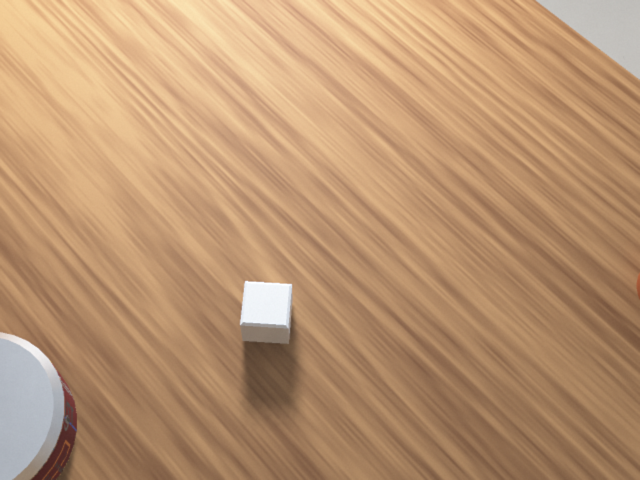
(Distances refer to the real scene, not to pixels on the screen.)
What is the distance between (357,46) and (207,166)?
4.96 inches

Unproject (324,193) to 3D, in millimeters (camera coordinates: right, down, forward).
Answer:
(3, -27, 504)

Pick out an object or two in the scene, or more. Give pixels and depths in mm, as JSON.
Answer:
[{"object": "cube", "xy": [266, 312], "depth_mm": 444}]

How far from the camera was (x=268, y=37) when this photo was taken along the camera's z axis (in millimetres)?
556

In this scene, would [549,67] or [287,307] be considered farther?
[549,67]

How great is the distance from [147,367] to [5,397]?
73 mm

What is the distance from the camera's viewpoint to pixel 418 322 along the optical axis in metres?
0.47

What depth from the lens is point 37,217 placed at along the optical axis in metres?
0.49

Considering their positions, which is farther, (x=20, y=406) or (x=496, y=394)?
(x=496, y=394)

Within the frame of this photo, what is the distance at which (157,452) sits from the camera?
435mm

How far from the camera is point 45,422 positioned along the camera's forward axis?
1.330ft

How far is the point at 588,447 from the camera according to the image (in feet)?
1.44

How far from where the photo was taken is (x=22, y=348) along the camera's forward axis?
42.2 cm

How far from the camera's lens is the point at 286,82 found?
1.772 ft

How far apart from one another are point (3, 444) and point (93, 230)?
13.5 cm

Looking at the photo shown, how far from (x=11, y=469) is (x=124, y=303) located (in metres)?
0.11

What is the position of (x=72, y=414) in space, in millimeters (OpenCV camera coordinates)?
(-120, 85, 428)

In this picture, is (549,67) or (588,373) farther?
(549,67)
